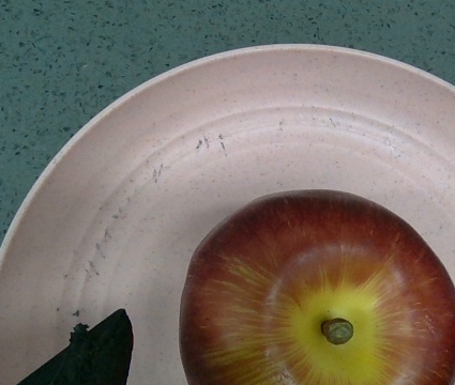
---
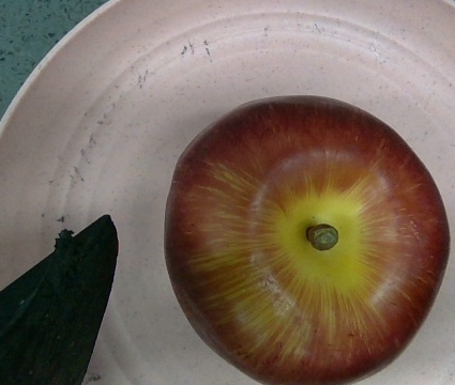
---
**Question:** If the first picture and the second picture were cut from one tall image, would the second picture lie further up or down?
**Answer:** down

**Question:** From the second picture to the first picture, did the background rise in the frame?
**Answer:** no

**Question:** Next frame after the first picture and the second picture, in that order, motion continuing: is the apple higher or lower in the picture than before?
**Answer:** higher

